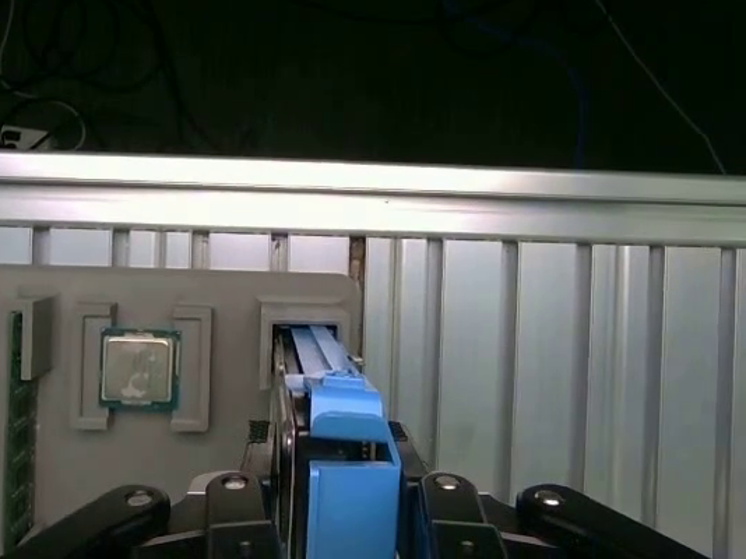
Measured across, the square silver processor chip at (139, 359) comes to 3 centimetres.
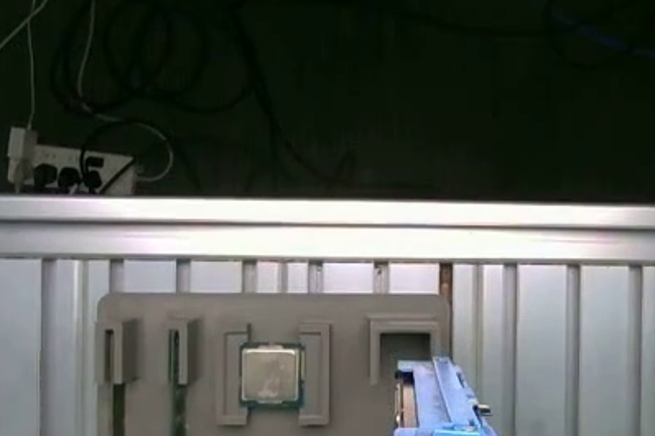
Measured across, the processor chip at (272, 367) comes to 3 centimetres.
